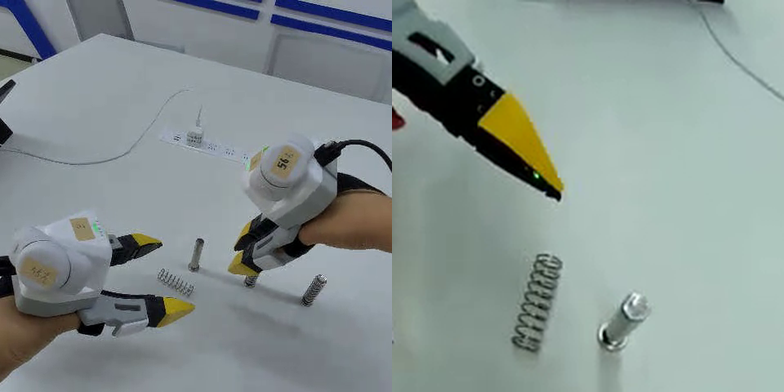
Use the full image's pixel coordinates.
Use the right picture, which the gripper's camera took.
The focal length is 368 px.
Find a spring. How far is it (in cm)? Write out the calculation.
Position in the image: (535, 300)
Edges: (524, 349), (550, 255)
Size in pixels = √((550 - 524)² + (349 - 255)²) = 98 px
True size ≈ 5.3 cm
Distance from the camera = focal length · true size / size in pixels = 368 · 5.3 / 98 = 19.9 cm
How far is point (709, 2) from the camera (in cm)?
40.7
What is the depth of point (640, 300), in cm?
14.5
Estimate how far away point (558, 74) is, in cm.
28.9
